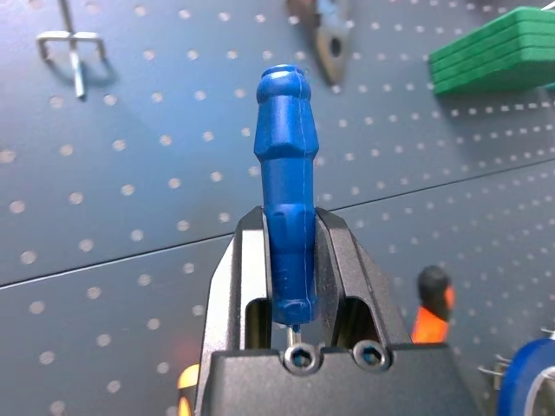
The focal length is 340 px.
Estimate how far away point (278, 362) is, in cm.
8.7
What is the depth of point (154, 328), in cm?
17.7
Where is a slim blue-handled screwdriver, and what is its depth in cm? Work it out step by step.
Position in the image: (286, 142)
Edge pixels: (286, 65), (286, 324)
Size in pixels = 324 - 65 = 259 px
True size ≈ 12.8 cm
Depth = focal length · true size / size in pixels = 340 · 12.8 / 259 = 16.8 cm
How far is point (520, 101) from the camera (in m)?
0.33
